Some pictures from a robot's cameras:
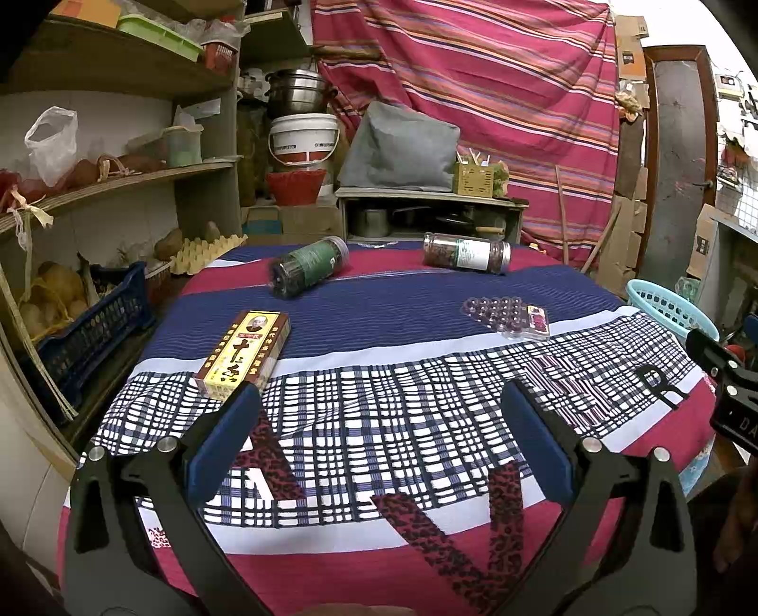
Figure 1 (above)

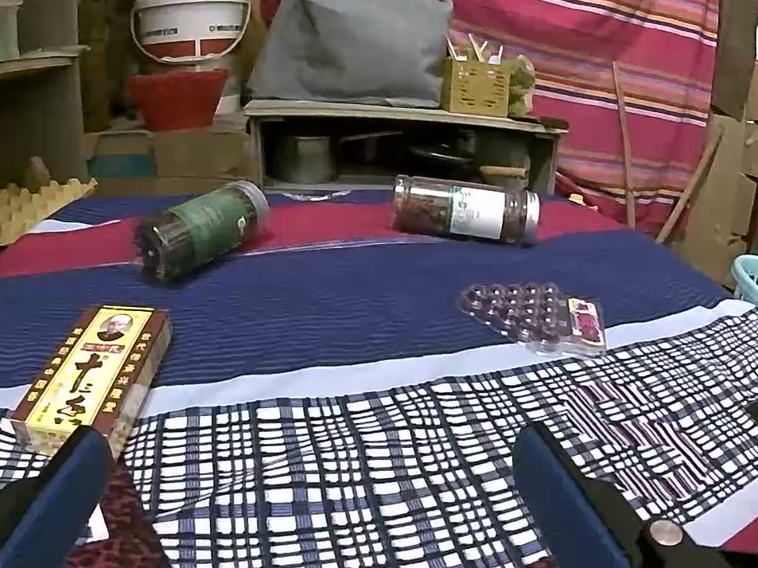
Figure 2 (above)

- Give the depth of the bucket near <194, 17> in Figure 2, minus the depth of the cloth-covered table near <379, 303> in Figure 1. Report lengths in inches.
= 26.3
